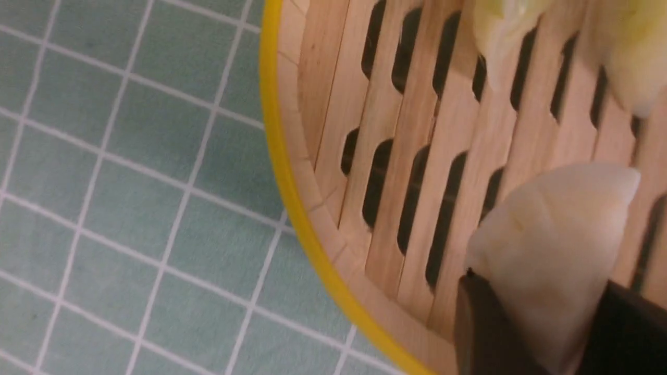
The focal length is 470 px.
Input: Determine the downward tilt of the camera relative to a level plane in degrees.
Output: approx. 78 degrees
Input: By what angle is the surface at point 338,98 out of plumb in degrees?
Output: approx. 74 degrees
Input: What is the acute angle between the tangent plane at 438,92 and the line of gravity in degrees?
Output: approx. 82 degrees
